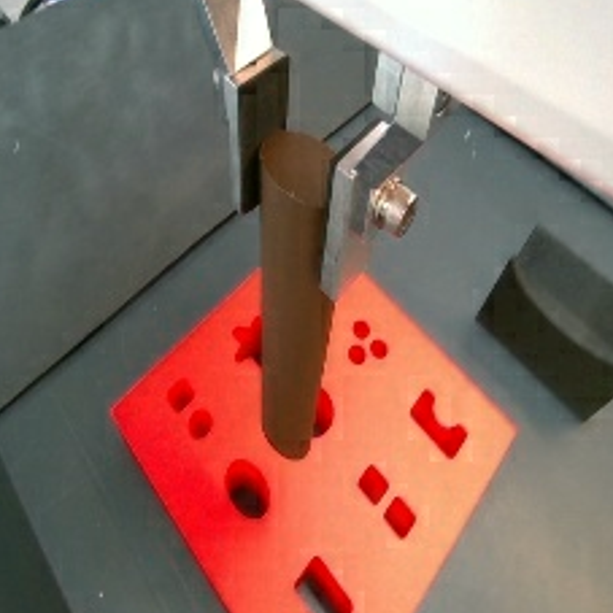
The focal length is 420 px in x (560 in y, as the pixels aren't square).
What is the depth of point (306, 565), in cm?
28.8
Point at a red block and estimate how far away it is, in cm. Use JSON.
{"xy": [336, 549], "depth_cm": 29.3}
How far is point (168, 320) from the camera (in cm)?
42.7
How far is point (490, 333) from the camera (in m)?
0.433
